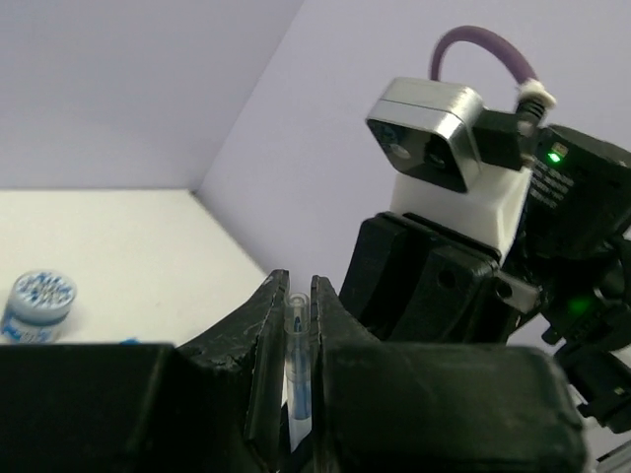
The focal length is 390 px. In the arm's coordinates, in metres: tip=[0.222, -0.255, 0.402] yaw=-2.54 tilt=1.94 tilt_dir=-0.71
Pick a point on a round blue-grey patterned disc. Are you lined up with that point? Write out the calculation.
Round blue-grey patterned disc: pixel (39, 299)
Going straight down, the gripper lands: below the picture
Gap right in the picture ≈ -0.161 m
Gap up in the picture ≈ 0.233 m
Picture right, in the arm's axes = (cos(yaw), sin(yaw)) = (cos(-2.54), sin(-2.54)) = (-0.824, -0.566)
Picture up, in the arm's axes = (-sin(yaw), cos(yaw)) = (0.566, -0.824)
Move = gap right × picture right + gap up × picture up = -0.161 × (-0.824, -0.566) + 0.233 × (0.566, -0.824) = (0.265, -0.101) m
Goal = tip + move = (0.222, -0.255) + (0.265, -0.101) = (0.487, -0.356) m
Length of the move = √(0.265² + (-0.101)²) = 0.284 m
Lined up (within 0.02 m)? 0.284 ≥ 0.02, so no
